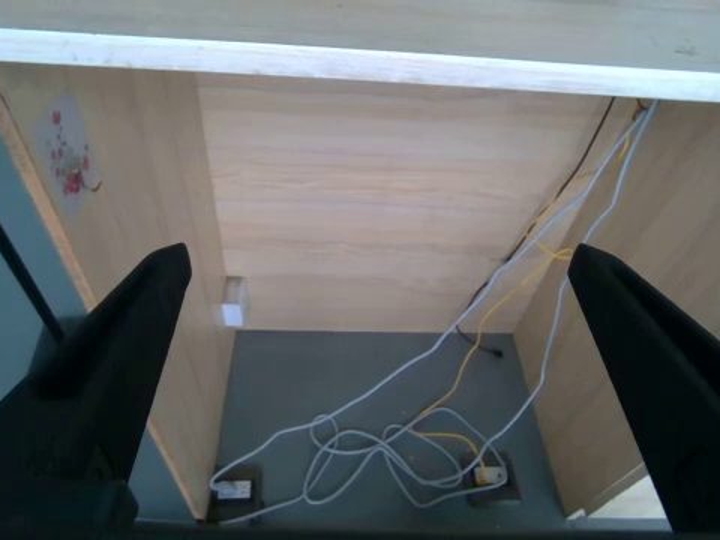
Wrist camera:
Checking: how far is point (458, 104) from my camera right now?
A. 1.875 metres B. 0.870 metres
B.
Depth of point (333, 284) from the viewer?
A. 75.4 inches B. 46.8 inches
B.
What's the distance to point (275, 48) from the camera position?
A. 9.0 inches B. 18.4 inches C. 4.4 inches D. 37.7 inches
A.
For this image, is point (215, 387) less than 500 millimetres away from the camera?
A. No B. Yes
A.
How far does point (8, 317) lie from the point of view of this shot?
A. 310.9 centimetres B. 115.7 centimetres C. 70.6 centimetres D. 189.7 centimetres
B.
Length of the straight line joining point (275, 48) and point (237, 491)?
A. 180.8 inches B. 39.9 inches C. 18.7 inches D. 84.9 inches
B.
